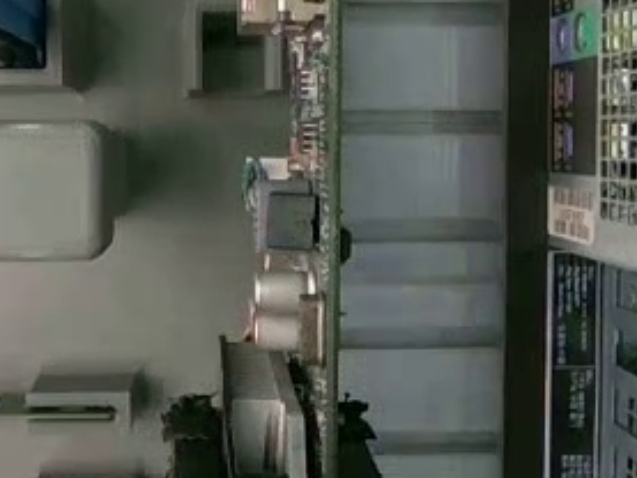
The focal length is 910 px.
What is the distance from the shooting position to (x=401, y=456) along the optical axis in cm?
34.7

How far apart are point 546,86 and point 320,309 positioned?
0.212 m

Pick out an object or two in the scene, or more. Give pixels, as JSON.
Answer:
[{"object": "gpu", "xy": [311, 164]}]

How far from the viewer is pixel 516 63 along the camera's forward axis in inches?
12.61

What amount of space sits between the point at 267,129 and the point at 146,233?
0.189 ft

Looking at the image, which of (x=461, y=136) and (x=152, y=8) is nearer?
(x=152, y=8)

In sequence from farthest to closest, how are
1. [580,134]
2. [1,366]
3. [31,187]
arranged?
1. [1,366]
2. [580,134]
3. [31,187]

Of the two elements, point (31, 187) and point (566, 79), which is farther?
point (566, 79)

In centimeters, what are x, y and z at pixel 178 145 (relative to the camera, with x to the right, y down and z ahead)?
(-5.1, -3.4, 32.2)

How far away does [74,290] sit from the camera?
1.058 ft

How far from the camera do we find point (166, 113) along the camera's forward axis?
320 mm

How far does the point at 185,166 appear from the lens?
12.71 inches

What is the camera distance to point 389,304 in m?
0.341

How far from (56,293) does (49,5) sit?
0.345ft

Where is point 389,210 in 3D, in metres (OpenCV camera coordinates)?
(0.025, -0.011, 0.337)

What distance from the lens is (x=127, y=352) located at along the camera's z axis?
1.075 feet

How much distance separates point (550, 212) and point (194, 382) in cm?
14.0

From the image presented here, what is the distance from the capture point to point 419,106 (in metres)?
0.334
